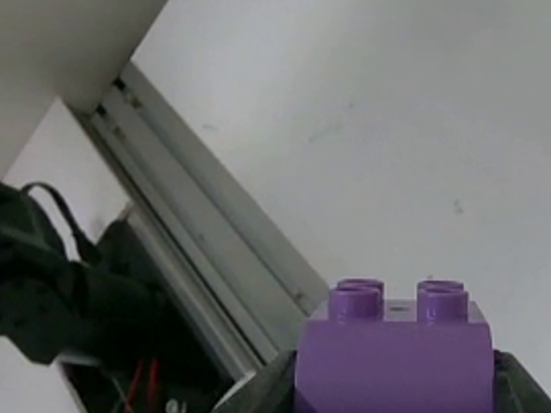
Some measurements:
Tell me the distance from the viewpoint to the spot at pixel <519, 159>. Measure in inches. Roughly is fine. -> about 16 inches
Depth to the spot at pixel <460, 192>, please. Measure in inches. Roughly is fine. -> about 16 inches
Checking: how far is the spot at pixel <281, 265> from my camera right now, in inches? Roughly is fine. -> about 20 inches
What's the camera's distance to the spot at pixel <371, 41>, in inches? Roughly is fine. -> about 20 inches
Which is farther from the spot the photo was taken from, the spot at pixel <529, 100> or the spot at pixel <261, 39>? -> the spot at pixel <261, 39>
Please report the distance between the lens and the spot at pixel <133, 129>. Measure in inches. Roughly is fine. -> about 28 inches
